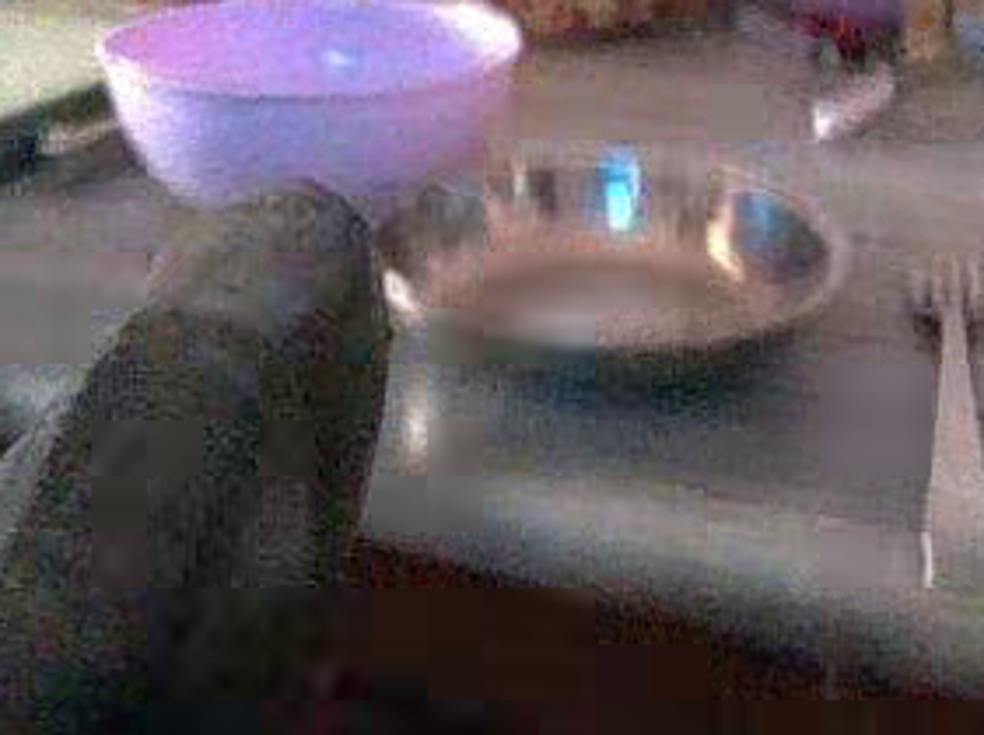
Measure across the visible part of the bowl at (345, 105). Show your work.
Actual span: about 12.1 cm
Edges: (117, 105), (502, 105)
Span in the image = 502 - 117 = 385 px
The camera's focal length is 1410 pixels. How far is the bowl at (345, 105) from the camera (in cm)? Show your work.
Depth = focal length * actual span / span in the image = 1410 * 12.1 / 385 = 44.3 cm
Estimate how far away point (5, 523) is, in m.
0.06
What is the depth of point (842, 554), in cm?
31.0
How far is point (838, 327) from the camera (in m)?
0.41
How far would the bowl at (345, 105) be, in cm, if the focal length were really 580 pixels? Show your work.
Depth = focal length * actual span / span in the image = 580 * 12.1 / 385 = 18.2 cm
